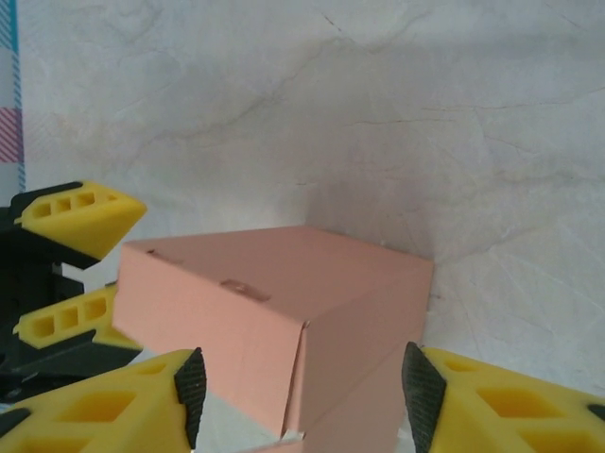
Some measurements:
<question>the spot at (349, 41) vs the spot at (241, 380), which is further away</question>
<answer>The spot at (349, 41)</answer>
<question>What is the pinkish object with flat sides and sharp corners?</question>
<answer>A cardboard box</answer>
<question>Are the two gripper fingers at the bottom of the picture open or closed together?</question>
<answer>They are open, with a gap between them.</answer>
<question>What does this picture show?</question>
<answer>A pinkish cardboard box sits on a pale, marble-patterned surface, with yellow and black gripper fingers at the left and bottom of the view.</answer>
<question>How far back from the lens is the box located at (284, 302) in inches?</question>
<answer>5.0 inches</answer>
